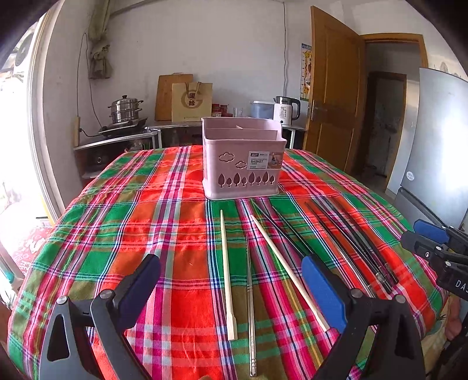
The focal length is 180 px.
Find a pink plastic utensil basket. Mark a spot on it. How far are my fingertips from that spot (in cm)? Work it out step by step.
Where the fingertips would meet: at (231, 251), depth ≈ 13.1 cm
Pink plastic utensil basket: at (242, 163), depth ≈ 30.5 cm
Forward = object depth − fingertip depth = 30.5 − 13.1 = 17.4 cm
Right of the fingertips ≈ 1.9 cm
Down from the fingertips ≈ -10.5 cm
Distance = √(forward² + right² + down²) = √(17.4² + 1.9² + (-10.5)²) = 20.4 cm
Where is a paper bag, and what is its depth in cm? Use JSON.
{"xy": [191, 100], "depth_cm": 118.3}
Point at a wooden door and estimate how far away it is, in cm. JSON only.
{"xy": [333, 87], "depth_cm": 112.4}
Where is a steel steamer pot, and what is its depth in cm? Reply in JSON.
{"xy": [126, 109], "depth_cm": 105.0}
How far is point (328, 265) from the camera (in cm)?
20.1
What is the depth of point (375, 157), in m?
2.724
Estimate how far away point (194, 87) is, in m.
1.124
